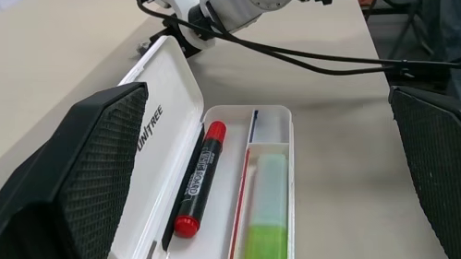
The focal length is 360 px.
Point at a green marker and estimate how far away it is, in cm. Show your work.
Pixel: (266, 245)
Edges: (250, 219), (287, 223)
Span in pixels = sqrt((287 - 250)^2 + (223 - 219)^2) = 37 px
Physical span: about 2.5 cm
Depth = focal length * physical span / span in pixels = 360 * 2.5 / 37 = 24.3 cm
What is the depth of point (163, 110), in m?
0.290
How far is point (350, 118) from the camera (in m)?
0.356
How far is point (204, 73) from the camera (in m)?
0.445
